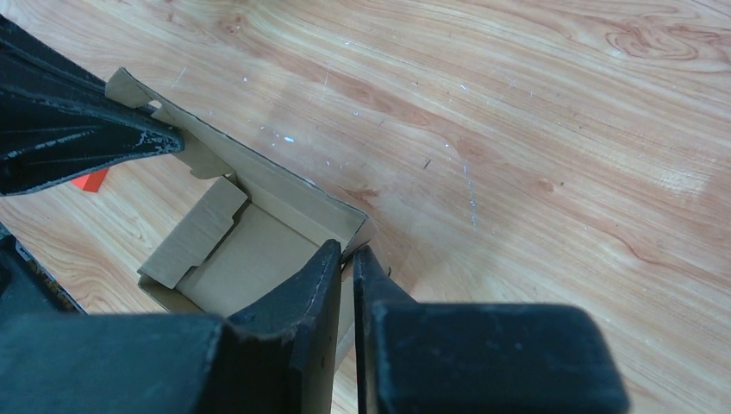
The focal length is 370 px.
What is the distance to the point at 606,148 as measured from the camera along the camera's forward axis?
0.685 ft

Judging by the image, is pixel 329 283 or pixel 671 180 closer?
pixel 329 283

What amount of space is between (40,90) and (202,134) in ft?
0.213

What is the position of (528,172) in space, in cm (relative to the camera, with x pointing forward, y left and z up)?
(21.9, -9.9, 1.9)

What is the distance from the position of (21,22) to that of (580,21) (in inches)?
21.96

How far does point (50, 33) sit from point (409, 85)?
40.6 centimetres

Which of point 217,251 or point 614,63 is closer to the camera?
point 614,63

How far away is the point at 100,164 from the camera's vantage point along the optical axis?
18.2cm

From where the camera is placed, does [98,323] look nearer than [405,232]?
Yes

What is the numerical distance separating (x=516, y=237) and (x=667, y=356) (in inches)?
3.57

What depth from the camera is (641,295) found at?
0.192m

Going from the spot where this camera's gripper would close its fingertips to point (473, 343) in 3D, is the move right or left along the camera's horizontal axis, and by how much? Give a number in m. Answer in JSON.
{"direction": "right", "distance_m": 0.016}

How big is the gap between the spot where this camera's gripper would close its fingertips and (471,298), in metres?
0.105

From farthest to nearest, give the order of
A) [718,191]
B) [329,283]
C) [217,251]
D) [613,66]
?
[217,251] > [613,66] > [718,191] > [329,283]

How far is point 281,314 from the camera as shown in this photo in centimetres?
7.7

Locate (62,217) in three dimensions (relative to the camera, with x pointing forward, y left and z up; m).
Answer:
(0.338, 0.277, -0.012)

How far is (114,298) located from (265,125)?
0.628ft

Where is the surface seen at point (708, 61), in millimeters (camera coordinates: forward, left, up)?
(201, -189, 78)

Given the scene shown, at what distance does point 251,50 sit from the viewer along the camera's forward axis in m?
0.302

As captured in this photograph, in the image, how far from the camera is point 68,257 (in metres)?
0.328

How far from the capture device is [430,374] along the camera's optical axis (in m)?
0.031

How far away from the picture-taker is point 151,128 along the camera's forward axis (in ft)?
0.590

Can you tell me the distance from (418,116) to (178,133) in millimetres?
147

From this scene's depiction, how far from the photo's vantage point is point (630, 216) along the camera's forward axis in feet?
0.654

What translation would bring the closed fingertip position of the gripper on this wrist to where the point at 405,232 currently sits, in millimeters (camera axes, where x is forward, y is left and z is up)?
(87, -34, 0)

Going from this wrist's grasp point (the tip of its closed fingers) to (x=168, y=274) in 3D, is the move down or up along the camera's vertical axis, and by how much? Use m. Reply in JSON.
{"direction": "down", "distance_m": 0.027}

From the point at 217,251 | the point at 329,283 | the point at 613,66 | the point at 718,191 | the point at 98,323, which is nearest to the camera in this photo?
the point at 98,323
